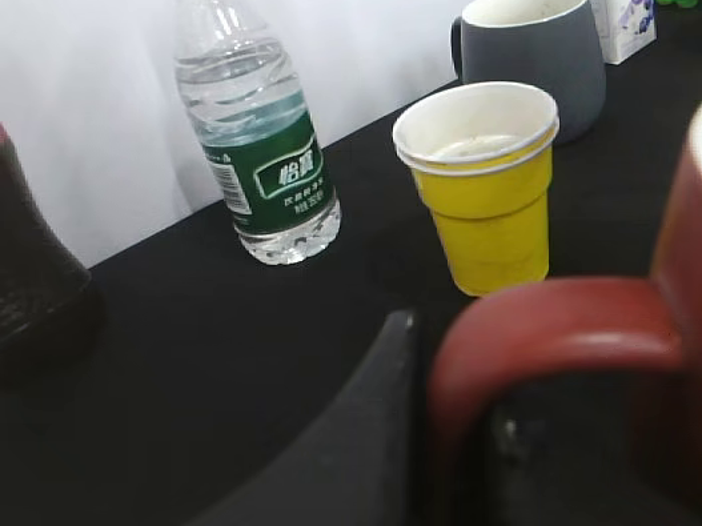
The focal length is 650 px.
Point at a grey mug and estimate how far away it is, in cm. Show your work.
Pixel: (532, 53)
Edge pixels: (463, 69), (603, 60)
Size in pixels = sqrt((603 - 463)^2 + (69 - 60)^2) = 140 px
Physical size ≈ 8.9 cm
Depth = focal length * physical size / size in pixels = 650 * 8.9 / 140 = 41.3 cm
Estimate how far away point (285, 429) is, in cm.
26.8
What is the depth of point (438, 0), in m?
0.530
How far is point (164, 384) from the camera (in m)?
0.305
